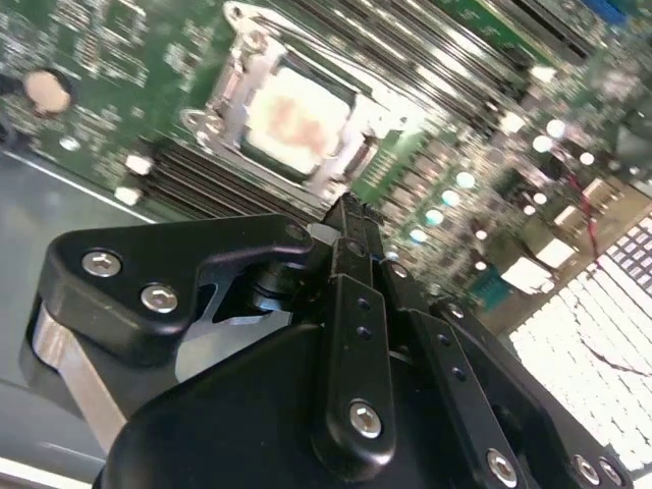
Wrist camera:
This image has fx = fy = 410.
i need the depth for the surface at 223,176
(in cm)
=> 22 cm
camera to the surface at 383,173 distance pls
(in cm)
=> 22 cm
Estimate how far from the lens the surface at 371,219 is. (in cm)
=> 15 cm
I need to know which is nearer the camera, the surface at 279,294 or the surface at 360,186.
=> the surface at 279,294
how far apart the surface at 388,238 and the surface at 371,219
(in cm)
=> 9 cm
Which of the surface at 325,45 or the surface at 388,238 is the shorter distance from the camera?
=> the surface at 325,45
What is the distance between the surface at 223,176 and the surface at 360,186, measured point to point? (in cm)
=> 8 cm
